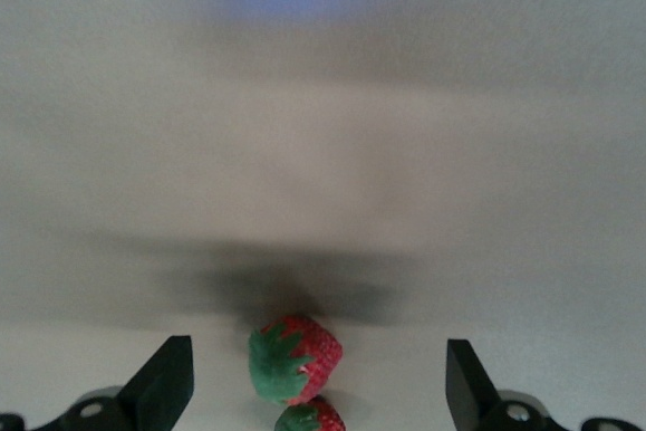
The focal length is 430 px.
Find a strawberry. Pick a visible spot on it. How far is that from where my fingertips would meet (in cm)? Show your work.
Where the fingertips would meet: at (323, 346), depth ≈ 16.4 cm
Strawberry: at (296, 354), depth ≈ 15.5 cm
Ahead = object depth − fingertip depth = 15.5 − 16.4 = -0.9 cm
Right of the fingertips ≈ -0.9 cm
Down from the fingertips ≈ 0.0 cm
Distance = √(ahead² + right² + down²) = √((-0.9)² + (-0.9)² + 0.0²) = 1.3 cm
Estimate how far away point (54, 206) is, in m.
0.14
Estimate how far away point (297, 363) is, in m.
0.15
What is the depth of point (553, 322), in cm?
18.3
